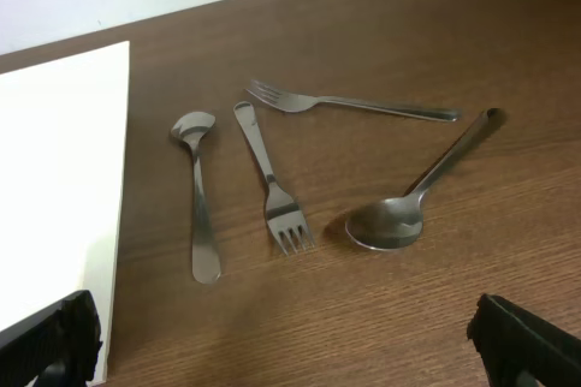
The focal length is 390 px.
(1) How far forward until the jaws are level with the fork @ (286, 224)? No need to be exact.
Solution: 0.16 m
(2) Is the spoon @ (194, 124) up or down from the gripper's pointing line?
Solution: down
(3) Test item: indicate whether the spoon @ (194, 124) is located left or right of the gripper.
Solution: left
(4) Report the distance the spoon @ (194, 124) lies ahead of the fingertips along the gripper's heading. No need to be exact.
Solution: 0.28 m
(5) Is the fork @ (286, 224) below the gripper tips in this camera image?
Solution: no
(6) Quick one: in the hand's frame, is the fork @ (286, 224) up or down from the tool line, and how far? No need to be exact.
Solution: down by 0.08 m
